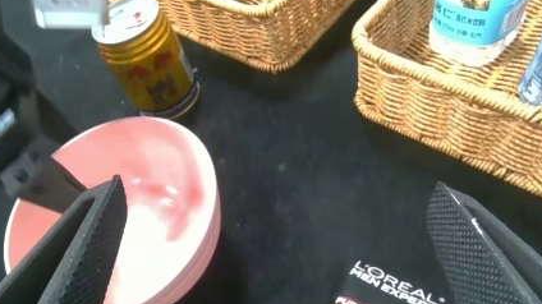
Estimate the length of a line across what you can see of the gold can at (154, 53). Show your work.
Physical size: about 6.1 cm
Edge pixels: (116, 76), (178, 40)
Size in pixels = sqrt((178 - 116)^2 + (76 - 40)^2) = 72 px
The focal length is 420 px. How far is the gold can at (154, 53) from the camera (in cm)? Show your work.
Distance = focal length * physical size / size in pixels = 420 * 6.1 / 72 = 35.6 cm
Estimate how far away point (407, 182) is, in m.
0.30
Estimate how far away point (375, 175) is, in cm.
31.4
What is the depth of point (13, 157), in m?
0.24
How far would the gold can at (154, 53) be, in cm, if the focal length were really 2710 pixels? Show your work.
Distance = focal length * physical size / size in pixels = 2710 * 6.1 / 72 = 229.6 cm
